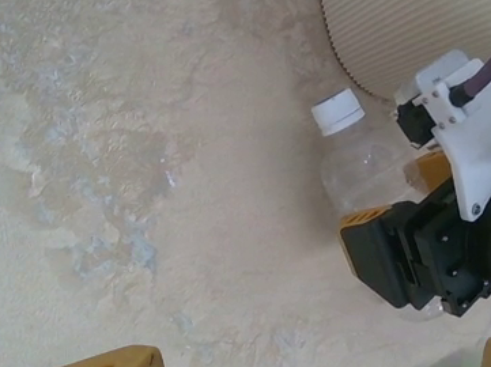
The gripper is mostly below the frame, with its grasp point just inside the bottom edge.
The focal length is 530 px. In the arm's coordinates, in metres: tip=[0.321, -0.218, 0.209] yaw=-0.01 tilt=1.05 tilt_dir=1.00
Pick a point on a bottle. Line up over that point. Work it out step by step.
Bottle: at (366, 159)
Spot straight below the gripper: (11, 365)
Offset right in the picture ≈ 0.210 m
Offset up in the picture ≈ 0.151 m
Picture right, in the arm's axes = (cos(yaw), sin(yaw)) = (cos(-0.01), sin(-0.01)) = (1.000, -0.010)
Picture up, in the arm's axes = (-sin(yaw), cos(yaw)) = (0.010, 1.000)
Move = offset right · picture right + offset up · picture up = 0.210 · (1.000, -0.010) + 0.151 · (0.010, 1.000) = (0.212, 0.149) m
Target = tip + move = (0.321, -0.218) + (0.212, 0.149) = (0.533, -0.069) m
Distance to move = √(0.212² + 0.149²) = 0.259 m
Already lined up (within 0.02 m)? 0.259 ≥ 0.02, so no
